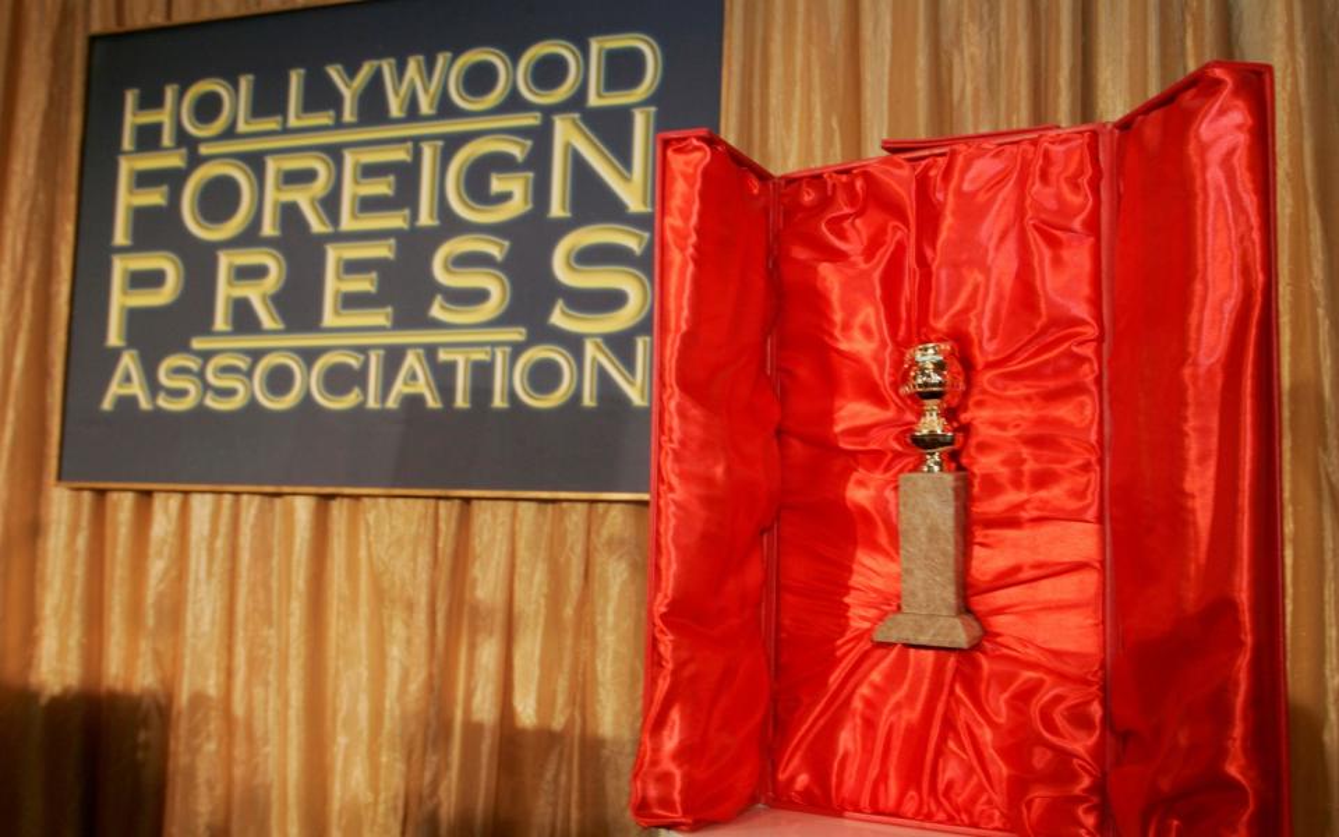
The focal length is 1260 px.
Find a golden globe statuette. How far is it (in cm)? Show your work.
Pixel: (933, 515)
Endpoints: (931, 646), (936, 342)
Apparent span = sqrt((936 - 931)^2 + (646 - 342)^2) = 304 px
Actual span ≈ 27.0 cm
Distance from the camera = focal length * actual span / apparent span = 1260 * 27.0 / 304 = 111.9 cm
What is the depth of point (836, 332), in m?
1.22
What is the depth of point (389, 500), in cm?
160.8
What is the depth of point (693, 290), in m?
1.13
